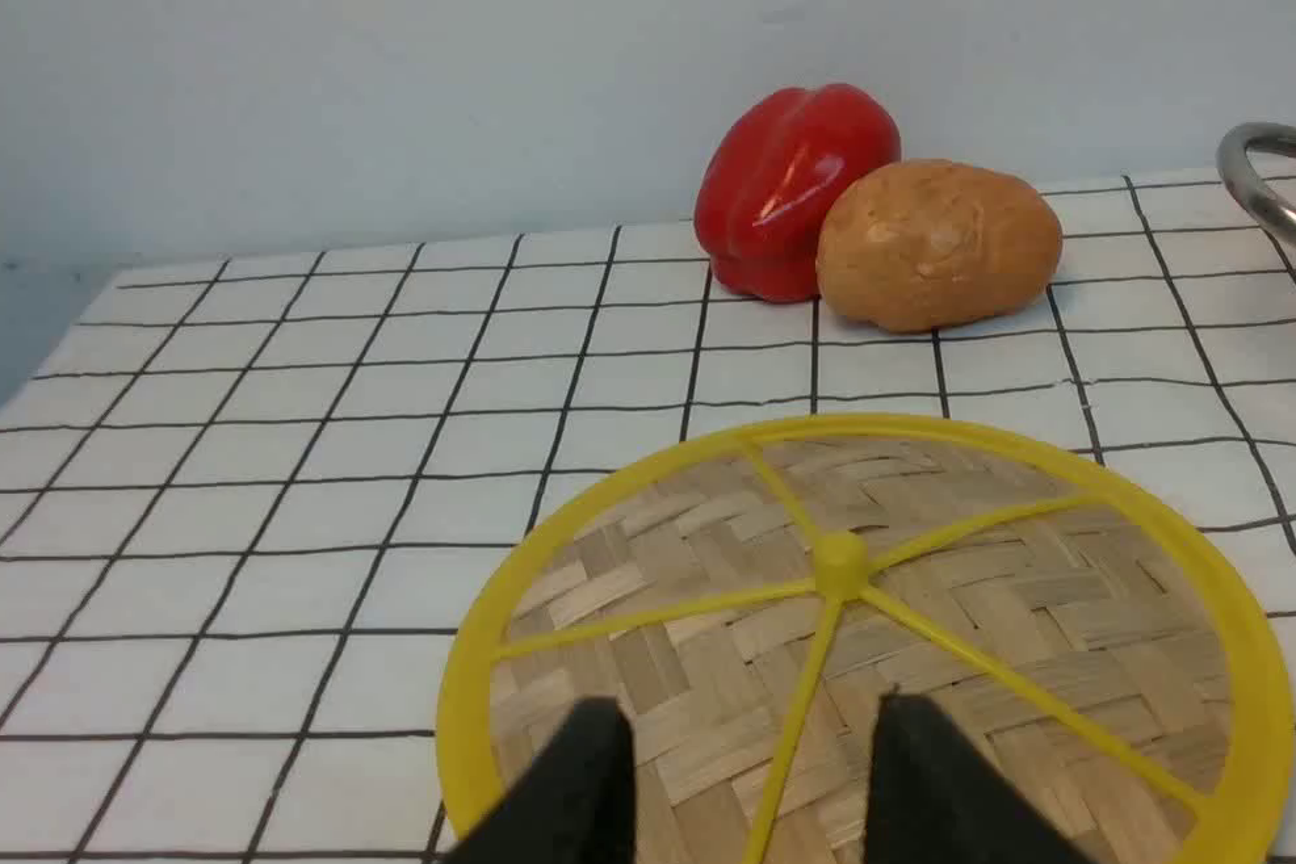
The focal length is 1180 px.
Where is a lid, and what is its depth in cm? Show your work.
Pixel: (995, 591)
Opposite edges: (443, 678), (1288, 678)
Size in pixels = 1288 - 443 = 845 px
Physical size ≈ 21.5 cm
Depth = focal length * physical size / size in pixels = 1180 * 21.5 / 845 = 30.0 cm
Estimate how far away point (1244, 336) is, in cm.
43.8
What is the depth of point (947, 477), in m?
0.354
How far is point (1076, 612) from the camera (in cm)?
30.1
